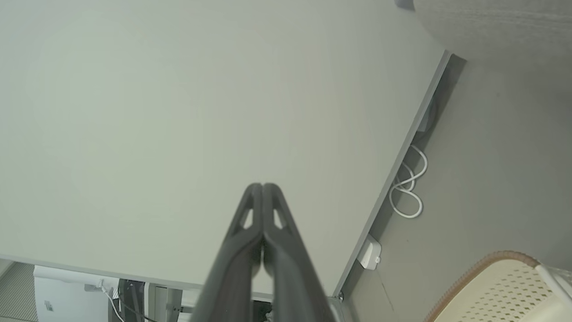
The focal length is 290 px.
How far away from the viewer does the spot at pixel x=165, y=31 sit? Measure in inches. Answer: 24.2
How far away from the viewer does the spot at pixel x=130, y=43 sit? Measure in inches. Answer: 24.2
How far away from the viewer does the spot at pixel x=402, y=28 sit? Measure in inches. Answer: 26.5
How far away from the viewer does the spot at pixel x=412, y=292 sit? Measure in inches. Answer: 29.7
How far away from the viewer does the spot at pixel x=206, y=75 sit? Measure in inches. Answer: 26.1
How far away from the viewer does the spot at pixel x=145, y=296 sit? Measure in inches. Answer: 39.4
